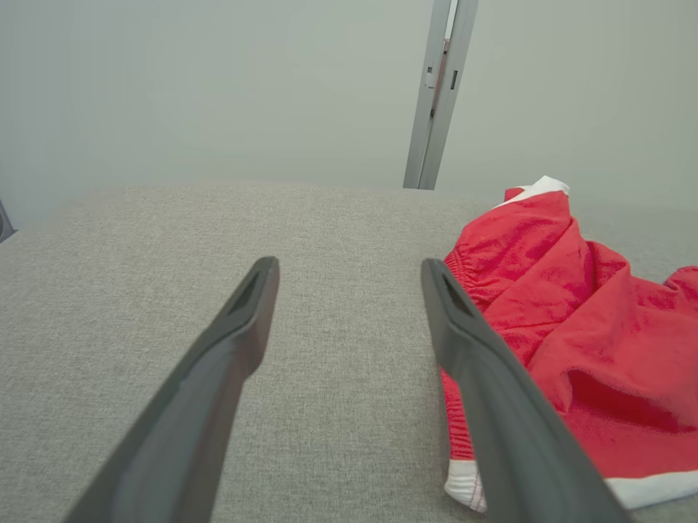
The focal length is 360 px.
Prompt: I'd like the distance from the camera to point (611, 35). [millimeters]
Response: 654 millimeters, roughly.

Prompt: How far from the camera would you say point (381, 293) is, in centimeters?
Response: The depth is 29.2 centimeters.

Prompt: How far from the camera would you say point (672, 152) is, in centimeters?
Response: It's roughly 78.7 centimeters from the lens.

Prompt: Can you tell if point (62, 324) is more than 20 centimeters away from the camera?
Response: yes

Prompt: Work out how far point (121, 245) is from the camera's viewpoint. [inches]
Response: Somewhere near 12.8 inches.

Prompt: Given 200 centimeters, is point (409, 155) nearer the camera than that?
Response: yes

